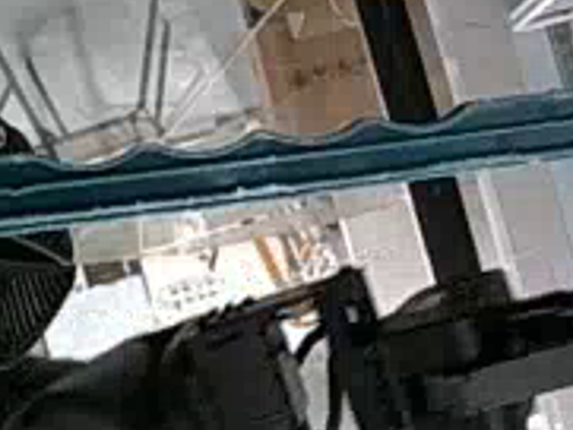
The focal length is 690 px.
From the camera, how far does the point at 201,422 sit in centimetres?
34.6

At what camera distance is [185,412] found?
0.349 meters

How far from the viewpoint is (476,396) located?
25.4 centimetres

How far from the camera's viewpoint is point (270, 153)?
150 mm

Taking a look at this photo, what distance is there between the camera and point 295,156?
0.151 m

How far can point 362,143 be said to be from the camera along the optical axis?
0.152 metres

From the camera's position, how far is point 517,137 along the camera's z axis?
0.503ft

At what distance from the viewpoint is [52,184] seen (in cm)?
13.5
